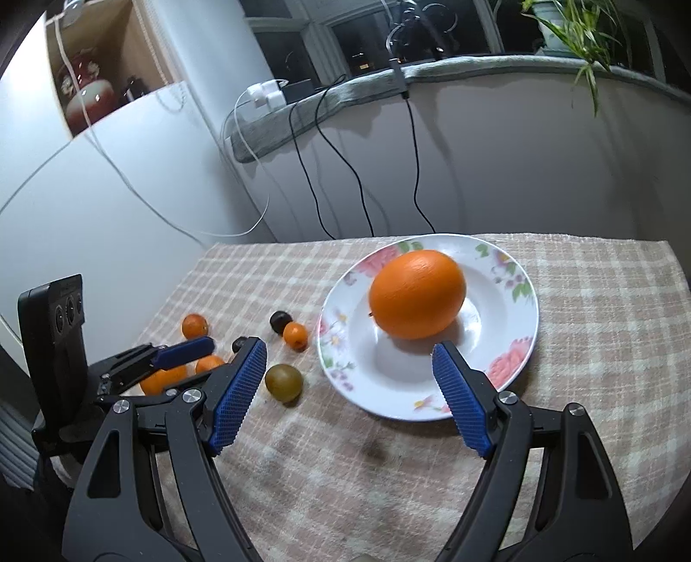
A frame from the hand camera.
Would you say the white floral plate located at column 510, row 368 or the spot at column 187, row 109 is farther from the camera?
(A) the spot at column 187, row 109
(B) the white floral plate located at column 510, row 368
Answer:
A
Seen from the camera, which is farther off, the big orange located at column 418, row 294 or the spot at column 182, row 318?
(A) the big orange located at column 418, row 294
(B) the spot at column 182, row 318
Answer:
B
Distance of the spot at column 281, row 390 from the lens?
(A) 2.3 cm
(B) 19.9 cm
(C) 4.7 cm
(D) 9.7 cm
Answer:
B
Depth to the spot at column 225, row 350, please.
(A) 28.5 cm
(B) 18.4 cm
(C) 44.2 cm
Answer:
A
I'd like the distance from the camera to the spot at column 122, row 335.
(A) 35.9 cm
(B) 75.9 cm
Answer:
A
